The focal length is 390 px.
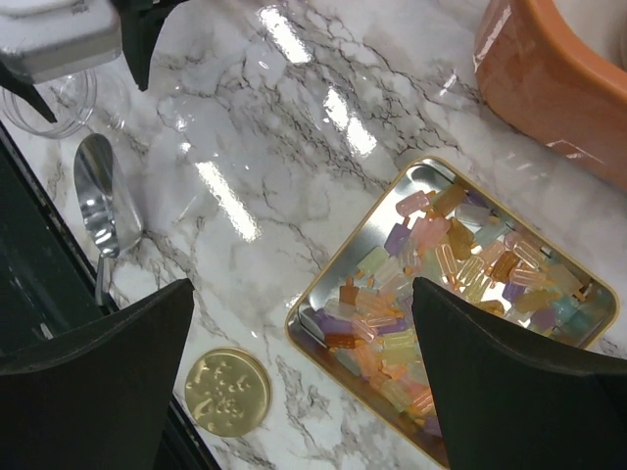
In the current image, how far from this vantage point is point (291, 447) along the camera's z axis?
367 mm

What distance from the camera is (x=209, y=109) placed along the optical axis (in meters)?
0.359

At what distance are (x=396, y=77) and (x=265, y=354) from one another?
0.279 metres

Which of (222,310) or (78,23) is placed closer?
(78,23)

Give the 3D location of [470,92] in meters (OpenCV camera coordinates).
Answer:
(0.131, -0.123, 0.324)

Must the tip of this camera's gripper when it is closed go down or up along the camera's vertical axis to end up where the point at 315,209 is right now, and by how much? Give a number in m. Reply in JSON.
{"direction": "up", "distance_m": 0.045}

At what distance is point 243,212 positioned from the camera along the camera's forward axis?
360 millimetres

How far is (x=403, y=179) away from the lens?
0.331 meters

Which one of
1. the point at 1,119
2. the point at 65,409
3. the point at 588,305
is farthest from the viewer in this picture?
the point at 1,119

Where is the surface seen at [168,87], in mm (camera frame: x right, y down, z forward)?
(-141, -142, 364)

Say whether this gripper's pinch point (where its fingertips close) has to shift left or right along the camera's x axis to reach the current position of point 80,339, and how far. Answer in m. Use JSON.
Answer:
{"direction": "left", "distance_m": 0.049}

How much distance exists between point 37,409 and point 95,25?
127mm

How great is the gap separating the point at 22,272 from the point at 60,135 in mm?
149

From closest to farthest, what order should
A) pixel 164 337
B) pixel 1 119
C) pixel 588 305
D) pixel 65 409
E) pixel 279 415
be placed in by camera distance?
pixel 65 409
pixel 164 337
pixel 588 305
pixel 279 415
pixel 1 119

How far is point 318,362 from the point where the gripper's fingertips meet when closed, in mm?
181

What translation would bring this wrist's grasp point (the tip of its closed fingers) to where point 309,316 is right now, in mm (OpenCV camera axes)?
(0, 52, 199)

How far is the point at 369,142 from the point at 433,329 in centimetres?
24.5

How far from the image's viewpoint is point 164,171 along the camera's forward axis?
36.9cm

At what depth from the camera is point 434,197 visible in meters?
0.323

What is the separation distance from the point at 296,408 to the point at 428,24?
0.365 m

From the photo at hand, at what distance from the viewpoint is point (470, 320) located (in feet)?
0.320

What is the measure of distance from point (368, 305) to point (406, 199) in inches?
3.81

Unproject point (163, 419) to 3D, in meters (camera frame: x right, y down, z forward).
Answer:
(-0.048, 0.058, 0.120)

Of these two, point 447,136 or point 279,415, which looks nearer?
point 447,136

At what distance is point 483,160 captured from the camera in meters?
0.325

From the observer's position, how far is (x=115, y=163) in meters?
0.331
